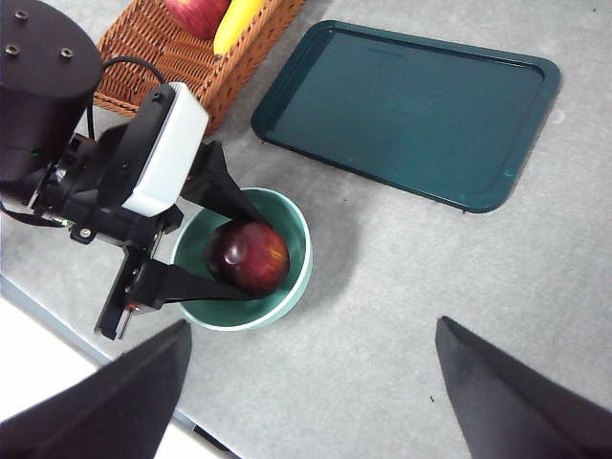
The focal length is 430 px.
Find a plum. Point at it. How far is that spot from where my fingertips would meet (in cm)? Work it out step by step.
Where the fingertips would meet: at (317, 331), depth ≈ 12.3 cm
Plum: at (250, 256), depth ≈ 31.7 cm
Ahead = object depth - fingertip depth = 31.7 - 12.3 = 19.4 cm
Right of the fingertips ≈ -4.8 cm
Down from the fingertips ≈ -0.9 cm
Straight-line distance = sqrt(ahead^2 + right^2 + down^2) = sqrt(19.4^2 + (-4.8)^2 + (-0.9)^2) = 20.0 cm
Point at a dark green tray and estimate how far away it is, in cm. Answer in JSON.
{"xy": [421, 115], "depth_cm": 40.7}
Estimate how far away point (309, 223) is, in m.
0.397
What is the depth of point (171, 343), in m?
0.106
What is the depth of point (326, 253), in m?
0.379
